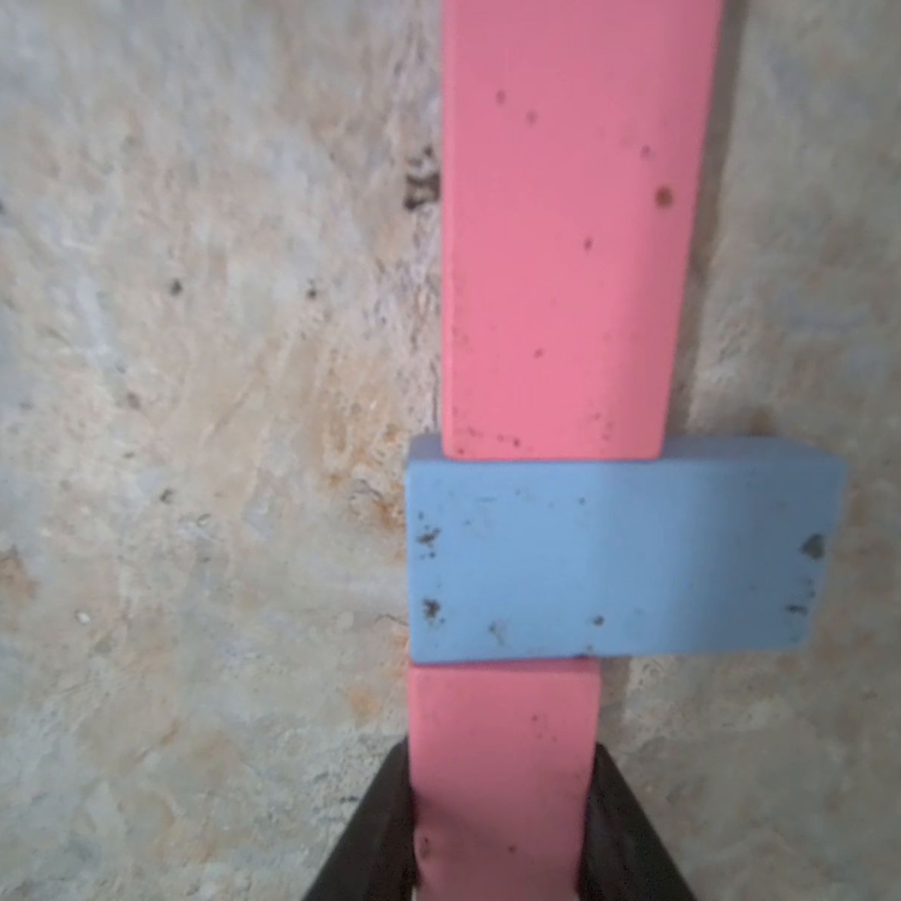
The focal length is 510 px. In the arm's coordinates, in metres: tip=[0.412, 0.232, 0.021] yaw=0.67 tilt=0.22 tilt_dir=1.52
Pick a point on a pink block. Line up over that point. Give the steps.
Pink block: at (501, 742)
Where the gripper would land: (494, 764)
Gap right in the image: about -0.001 m
Gap up in the image: about 0.018 m
Image right, in the arm's axes = (cos(yaw), sin(yaw)) = (cos(0.67), sin(0.67)) = (0.784, 0.621)
Image up, in the arm's axes = (-sin(yaw), cos(yaw)) = (-0.621, 0.784)
Move = gap right * image right + gap up * image up = -0.001 * (0.784, 0.621) + 0.018 * (-0.621, 0.784) = (-0.012, 0.013) m
New position = tip + move = (0.412, 0.232) + (-0.012, 0.013) = (0.400, 0.245) m
Length of the move = sqrt((-0.012)^2 + 0.013^2) = 0.018 m
Lined up to begin with (within 0.02 m)? 0.018 < 0.02, so yes
